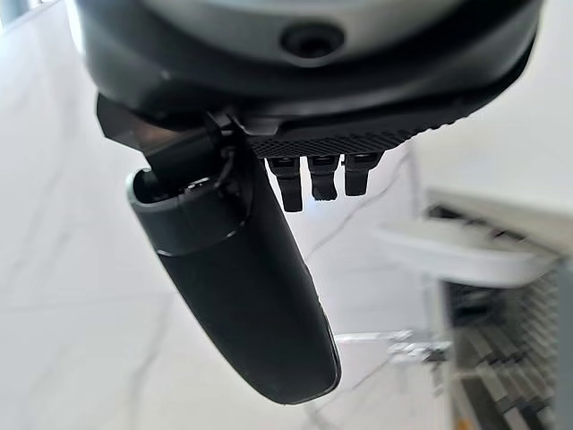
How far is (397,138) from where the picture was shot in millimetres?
67

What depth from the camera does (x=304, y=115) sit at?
0.182ft

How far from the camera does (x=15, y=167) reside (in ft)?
2.82

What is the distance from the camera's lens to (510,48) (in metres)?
0.04

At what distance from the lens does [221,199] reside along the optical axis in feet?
0.20

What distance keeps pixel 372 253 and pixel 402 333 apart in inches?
8.40

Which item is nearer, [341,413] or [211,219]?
[211,219]

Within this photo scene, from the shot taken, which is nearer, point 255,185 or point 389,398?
point 255,185

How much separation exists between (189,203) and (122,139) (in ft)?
0.07

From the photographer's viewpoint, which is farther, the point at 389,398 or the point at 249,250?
the point at 389,398

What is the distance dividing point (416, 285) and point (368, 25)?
69.1 cm

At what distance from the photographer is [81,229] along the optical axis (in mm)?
840

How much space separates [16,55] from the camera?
0.79 m

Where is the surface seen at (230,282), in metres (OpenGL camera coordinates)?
(-0.014, -0.015, -0.069)

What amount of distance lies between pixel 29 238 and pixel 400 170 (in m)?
1.17

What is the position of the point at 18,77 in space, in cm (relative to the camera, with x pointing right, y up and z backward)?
(-80.9, 44.1, -79.7)

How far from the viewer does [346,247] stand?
2.209 ft
